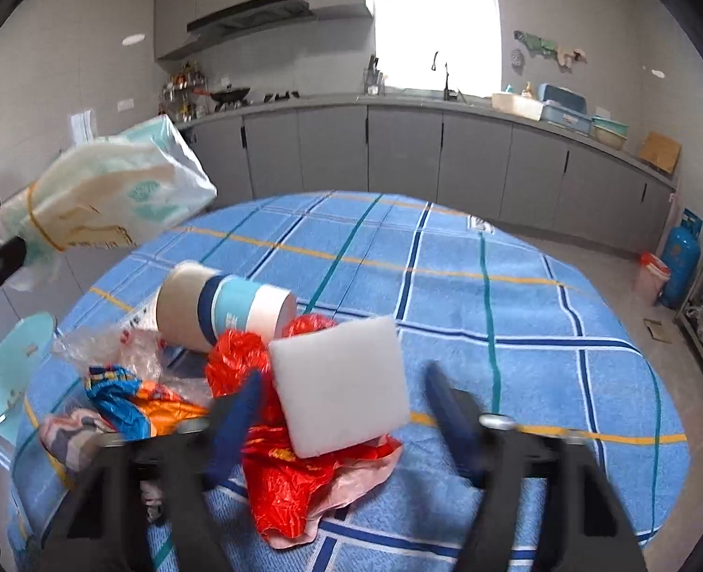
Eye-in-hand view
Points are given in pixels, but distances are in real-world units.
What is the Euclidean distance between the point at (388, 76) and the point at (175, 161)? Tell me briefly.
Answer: About 221.6 centimeters.
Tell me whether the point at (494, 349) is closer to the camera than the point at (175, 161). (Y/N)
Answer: N.
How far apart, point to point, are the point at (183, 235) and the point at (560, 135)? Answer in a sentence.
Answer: I get 193.8 centimeters.
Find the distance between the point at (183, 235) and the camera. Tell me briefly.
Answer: Approximately 35.4 centimeters.
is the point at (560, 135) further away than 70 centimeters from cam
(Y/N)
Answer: Y.
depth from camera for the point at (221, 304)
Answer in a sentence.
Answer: It's about 16.8 centimeters away.
